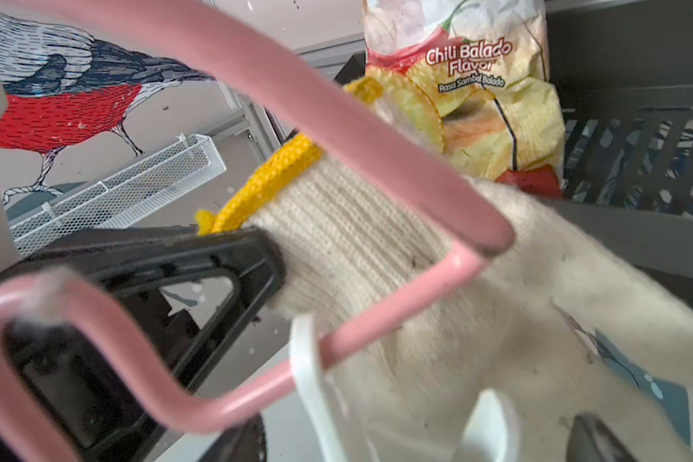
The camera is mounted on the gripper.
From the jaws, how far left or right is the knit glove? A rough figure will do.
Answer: 29 mm to the left
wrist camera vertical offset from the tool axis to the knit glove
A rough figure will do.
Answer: 17 mm up
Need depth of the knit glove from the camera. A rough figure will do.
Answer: about 136 mm
